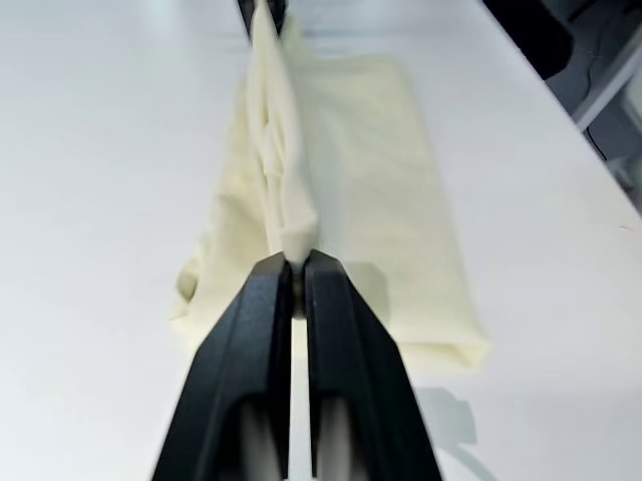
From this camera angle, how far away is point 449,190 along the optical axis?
0.715 feet

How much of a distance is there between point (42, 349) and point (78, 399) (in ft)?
0.12

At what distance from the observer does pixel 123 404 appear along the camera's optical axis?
0.15m

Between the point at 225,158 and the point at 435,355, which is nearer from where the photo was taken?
the point at 435,355

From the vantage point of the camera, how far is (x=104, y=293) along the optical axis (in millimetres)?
178

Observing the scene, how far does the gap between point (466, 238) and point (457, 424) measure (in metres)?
0.11

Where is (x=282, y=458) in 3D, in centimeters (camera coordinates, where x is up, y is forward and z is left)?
(-4.4, 6.5, 0.8)

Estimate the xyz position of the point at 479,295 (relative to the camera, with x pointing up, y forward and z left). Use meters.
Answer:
(-0.023, 0.174, -0.092)

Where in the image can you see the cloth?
(331, 180)

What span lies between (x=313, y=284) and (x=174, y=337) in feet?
0.40

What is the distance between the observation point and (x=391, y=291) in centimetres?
16.6

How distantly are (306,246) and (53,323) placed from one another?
0.17 meters

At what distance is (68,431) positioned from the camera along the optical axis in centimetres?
13.9

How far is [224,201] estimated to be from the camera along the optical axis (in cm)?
20.3

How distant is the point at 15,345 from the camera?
0.16 metres

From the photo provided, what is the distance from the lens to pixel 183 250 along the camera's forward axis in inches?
7.61

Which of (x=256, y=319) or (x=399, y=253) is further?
(x=399, y=253)

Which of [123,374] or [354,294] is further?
[123,374]
